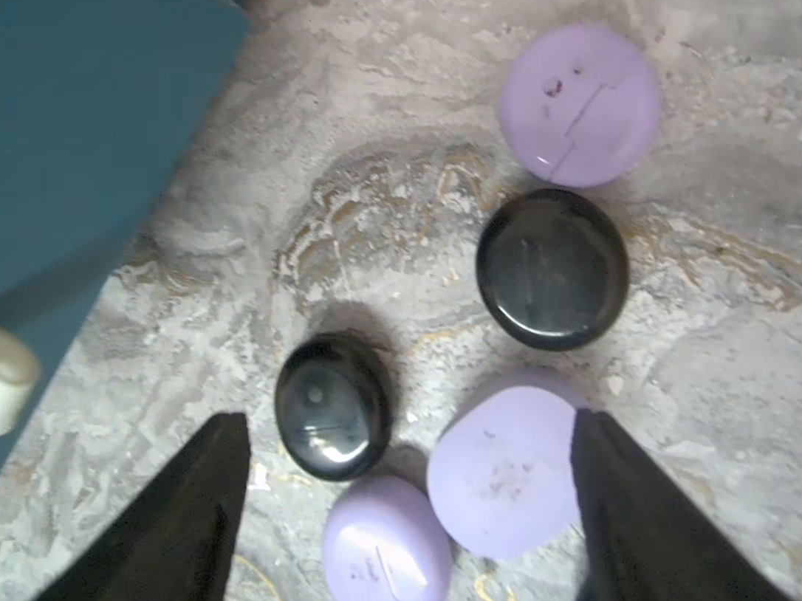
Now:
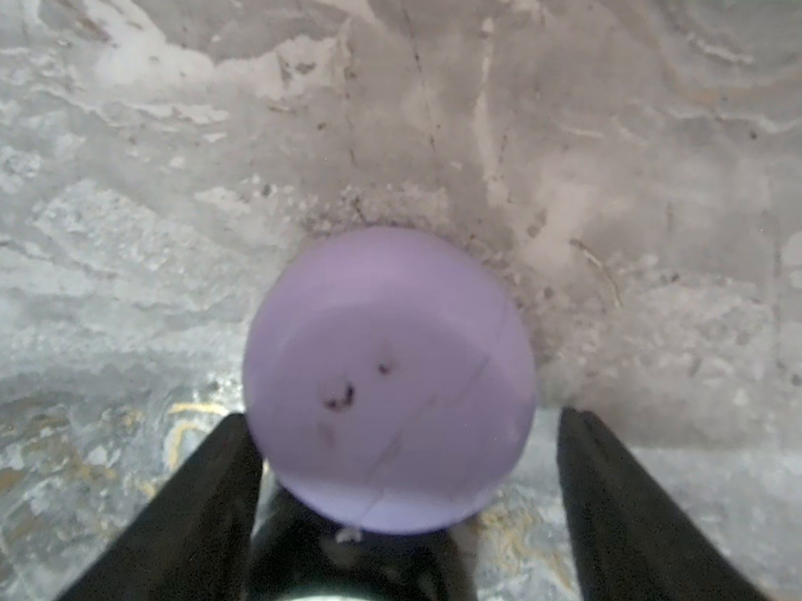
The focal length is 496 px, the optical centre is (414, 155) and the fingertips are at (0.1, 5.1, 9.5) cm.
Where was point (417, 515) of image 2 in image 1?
[590, 167]
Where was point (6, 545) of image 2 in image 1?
[339, 252]
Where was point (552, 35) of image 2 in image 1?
out of view
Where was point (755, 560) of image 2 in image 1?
out of view
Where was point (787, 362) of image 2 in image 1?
out of view
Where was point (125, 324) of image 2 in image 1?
[426, 109]
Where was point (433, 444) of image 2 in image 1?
[602, 113]
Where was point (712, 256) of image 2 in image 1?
[770, 44]
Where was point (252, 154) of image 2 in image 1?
[503, 12]
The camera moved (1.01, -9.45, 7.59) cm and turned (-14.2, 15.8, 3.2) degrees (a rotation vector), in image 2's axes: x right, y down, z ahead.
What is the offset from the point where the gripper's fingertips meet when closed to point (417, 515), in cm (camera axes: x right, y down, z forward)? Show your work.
Match in image 1: (590, 167)
Lens distortion: small
Corrected for the turn = (590, 167) rotated by (14.2, -15.8, -3.2) degrees = (445, 38)
Parallax in y = 38 - 515 = -477 px
Pixels from centre = 38 - 155 = -117 px
Depth = (focal length · move down - pixels from centre · move ahead) / parallax = (496 · (-9.45) - (-117) · 7.59) / (-477) = (-4687.2 - (-888.03)) / (-477) = -3799.17 / (-477) = 8.0 cm
Right of the camera ≈ 0.1 cm
Down from the camera ≈ 5.4 cm
Offset = (right, down, depth) - fingertips = (0.1, 5.4, 8.0) - (0.1, 5.1, 9.5) = (0.0, 0.3, -1.5) cm
Would the fingertips close on that exact spot? yes
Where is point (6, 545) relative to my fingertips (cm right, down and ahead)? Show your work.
Match in image 1: (339, 252)
Lens distortion: small
Corrected for the turn = (339, 252) rotated by (14.2, -15.8, -3.2) degrees = (194, 138)
Parallax in y = 138 - 545 = -407 px
Pixels from centre = 138 - 155 = -17 px
Depth = (focal length · move down - pixels from centre · move ahead) / parallax = (496 · (-9.45) - (-17) · 7.59) / (-407) = (-4687.2 - (-129.03)) / (-407) = -4558.17 / (-407) = 11.2 cm
Right of the camera ≈ -9.2 cm
Down from the camera ≈ 8.3 cm
Offset = (right, down, depth) - fingertips = (-9.2, 8.3, 11.2) - (0.1, 5.1, 9.5) = (-9.3, 3.2, 1.7) cm
Would the fingertips close on that exact spot? no
